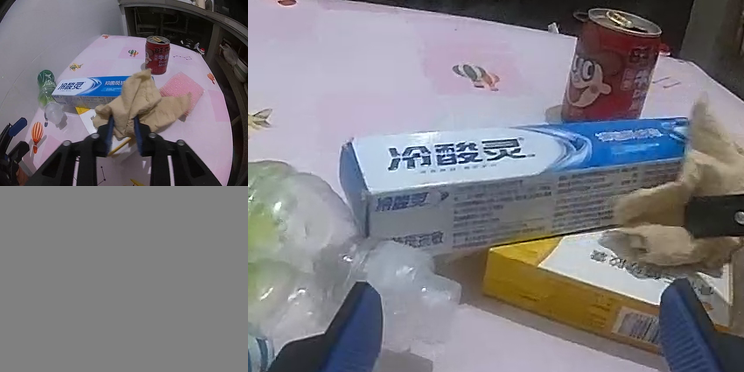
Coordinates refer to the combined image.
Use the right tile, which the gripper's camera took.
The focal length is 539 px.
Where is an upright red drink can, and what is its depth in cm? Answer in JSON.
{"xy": [613, 65], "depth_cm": 39.2}
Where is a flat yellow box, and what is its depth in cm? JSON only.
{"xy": [591, 293], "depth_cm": 23.0}
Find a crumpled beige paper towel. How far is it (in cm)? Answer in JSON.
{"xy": [705, 171], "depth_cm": 23.6}
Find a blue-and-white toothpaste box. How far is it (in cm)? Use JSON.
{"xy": [512, 180], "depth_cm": 22.6}
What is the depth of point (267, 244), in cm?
17.2
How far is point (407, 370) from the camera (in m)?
0.203
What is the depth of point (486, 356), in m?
0.218
